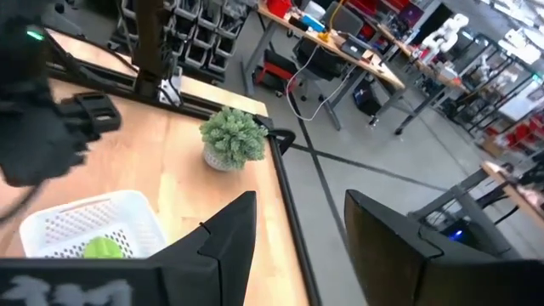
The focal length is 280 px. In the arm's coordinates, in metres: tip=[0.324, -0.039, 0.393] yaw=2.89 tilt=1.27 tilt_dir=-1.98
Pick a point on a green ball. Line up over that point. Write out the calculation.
Green ball: pixel (103, 247)
Going straight down, the gripper lands: below the picture
Offset right in the picture ≈ -0.100 m
Offset up in the picture ≈ 0.140 m
Picture right, in the arm's axes = (cos(yaw), sin(yaw)) = (cos(2.89), sin(2.89)) = (-0.969, 0.249)
Picture up, in the arm's axes = (-sin(yaw), cos(yaw)) = (-0.249, -0.969)
Move = offset right × picture right + offset up × picture up = -0.100 × (-0.969, 0.249) + 0.140 × (-0.249, -0.969) = (0.062, -0.161) m
New position = tip + move = (0.324, -0.039) + (0.062, -0.161) = (0.386, -0.200) m
Distance to move = √(0.062² + (-0.161)²) = 0.173 m
Lined up to begin with (within 0.02 m)? 0.173 ≥ 0.02, so no
